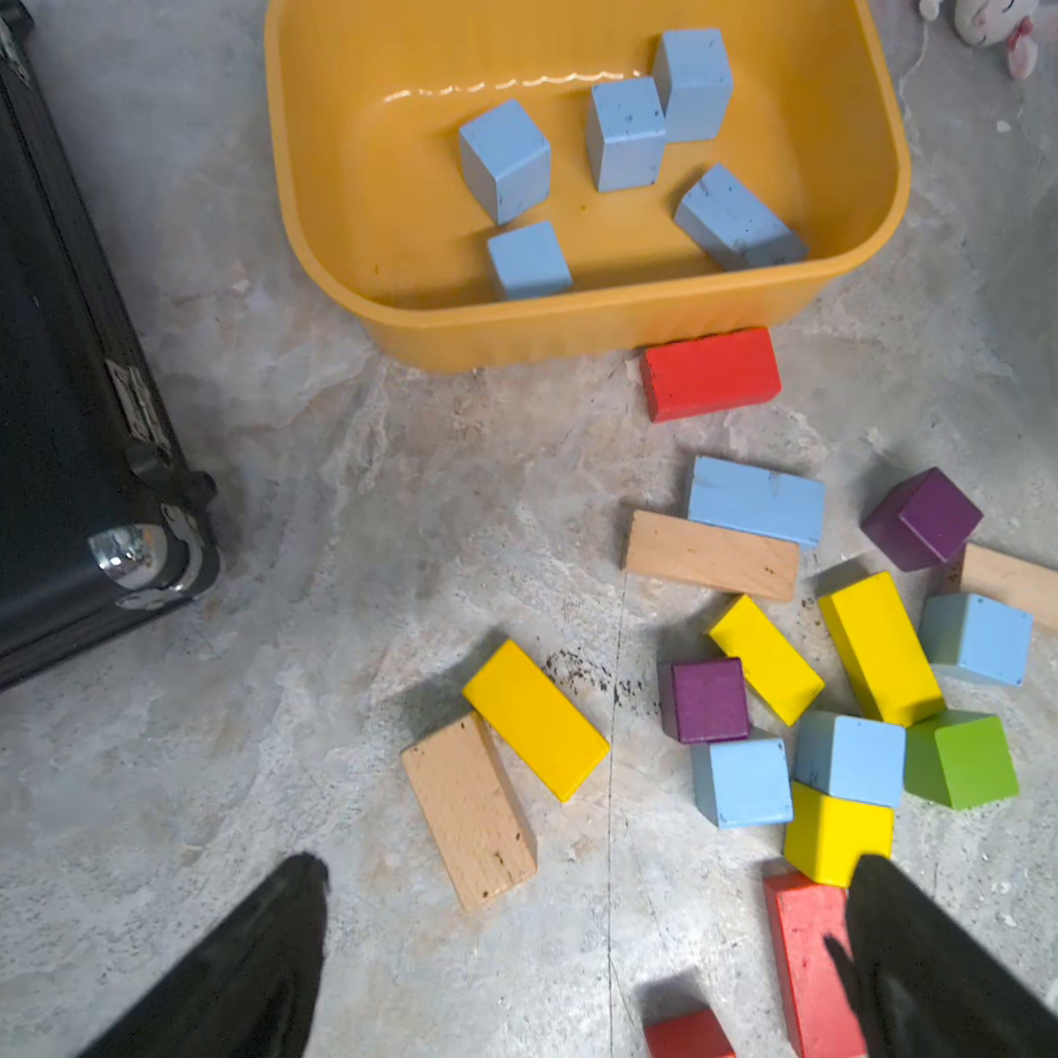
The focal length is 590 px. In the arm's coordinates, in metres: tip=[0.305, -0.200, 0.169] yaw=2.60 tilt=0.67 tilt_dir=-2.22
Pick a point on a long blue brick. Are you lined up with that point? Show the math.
Long blue brick: pixel (755, 499)
Going straight down, the gripper lands at: (556, 747)
Offset right in the image ≈ 0.088 m
Offset up in the image ≈ 0.098 m
Image right, in the arm's axes = (cos(yaw), sin(yaw)) = (cos(2.60), sin(2.60)) = (-0.857, 0.516)
Image up, in the arm's axes = (-sin(yaw), cos(yaw)) = (-0.516, -0.857)
Move = offset right * image right + offset up * image up = 0.088 * (-0.857, 0.516) + 0.098 * (-0.516, -0.857) = (-0.126, -0.039) m
New position = tip + move = (0.305, -0.200) + (-0.126, -0.039) = (0.179, -0.239) m
Length of the move = sqrt((-0.126)^2 + (-0.039)^2) = 0.132 m
Lined up (within 0.02 m)? 0.132 >= 0.02, so no
